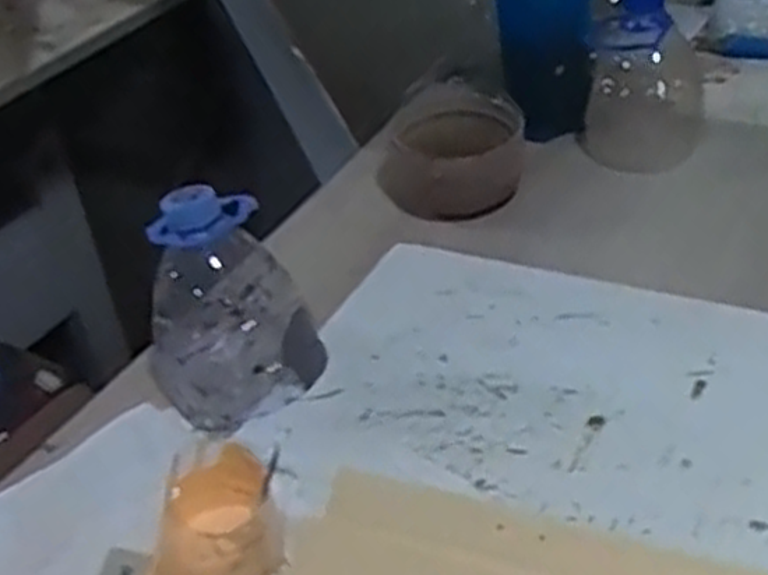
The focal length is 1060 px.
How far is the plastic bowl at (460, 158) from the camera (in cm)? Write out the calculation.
Endpoints: (380, 165), (524, 165)
Physical size ≈ 10.9 cm
Size in pixels = 524 − 380 = 144 px
Depth = focal length × physical size / size in pixels = 1060 × 10.9 / 144 = 80.2 cm
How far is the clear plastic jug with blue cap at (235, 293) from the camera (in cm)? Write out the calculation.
Endpoints: (229, 194), (229, 435)
Physical size ≈ 14.1 cm
Size in pixels = 435 − 194 = 241 px
Depth = focal length × physical size / size in pixels = 1060 × 14.1 / 241 = 62.0 cm
